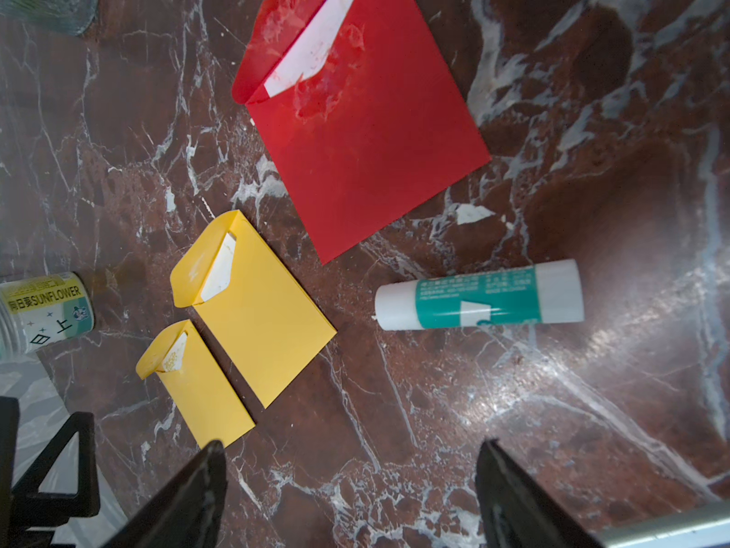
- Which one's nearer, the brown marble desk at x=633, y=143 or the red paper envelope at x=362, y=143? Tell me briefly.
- The brown marble desk, I think.
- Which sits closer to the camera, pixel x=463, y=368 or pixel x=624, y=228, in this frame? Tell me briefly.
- Pretty sure it's pixel x=624, y=228.
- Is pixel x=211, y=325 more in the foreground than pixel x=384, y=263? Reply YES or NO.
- NO
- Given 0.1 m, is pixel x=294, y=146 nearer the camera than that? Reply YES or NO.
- NO
